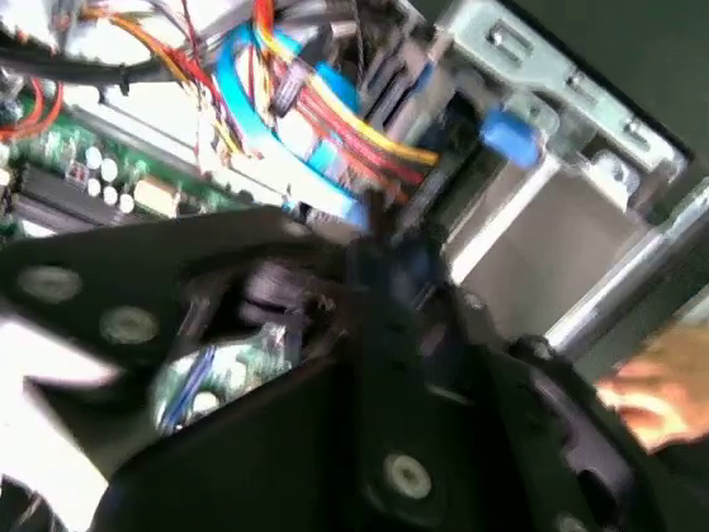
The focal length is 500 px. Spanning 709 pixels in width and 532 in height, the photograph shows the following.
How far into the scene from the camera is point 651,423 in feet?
1.289

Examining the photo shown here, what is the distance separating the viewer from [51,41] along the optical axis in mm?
206

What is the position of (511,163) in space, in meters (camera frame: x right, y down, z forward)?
(0.048, -0.031, 0.151)

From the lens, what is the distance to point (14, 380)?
69mm

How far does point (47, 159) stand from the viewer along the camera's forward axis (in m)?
0.276

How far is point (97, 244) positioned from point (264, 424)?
0.135 feet

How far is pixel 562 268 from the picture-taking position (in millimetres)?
204

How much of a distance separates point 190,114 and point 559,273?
210 mm

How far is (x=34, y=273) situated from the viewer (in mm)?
72

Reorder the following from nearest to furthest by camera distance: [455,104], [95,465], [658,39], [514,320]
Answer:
[95,465] → [658,39] → [455,104] → [514,320]

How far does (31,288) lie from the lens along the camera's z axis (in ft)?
0.229

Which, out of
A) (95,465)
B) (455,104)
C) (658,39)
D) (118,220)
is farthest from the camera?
(118,220)

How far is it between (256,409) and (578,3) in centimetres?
10.8

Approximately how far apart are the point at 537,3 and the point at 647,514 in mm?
102

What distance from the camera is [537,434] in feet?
0.257

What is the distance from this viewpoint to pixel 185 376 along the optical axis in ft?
1.230

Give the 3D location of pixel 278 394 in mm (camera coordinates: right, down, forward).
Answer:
(-12, 20, 79)

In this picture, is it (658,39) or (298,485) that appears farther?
(658,39)

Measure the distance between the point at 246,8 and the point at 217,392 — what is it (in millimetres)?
281

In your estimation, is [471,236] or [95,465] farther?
[471,236]

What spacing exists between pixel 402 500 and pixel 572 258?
0.165m

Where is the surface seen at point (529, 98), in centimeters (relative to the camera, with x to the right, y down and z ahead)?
(4.8, -4.6, 13.5)

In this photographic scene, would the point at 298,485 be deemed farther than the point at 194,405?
No
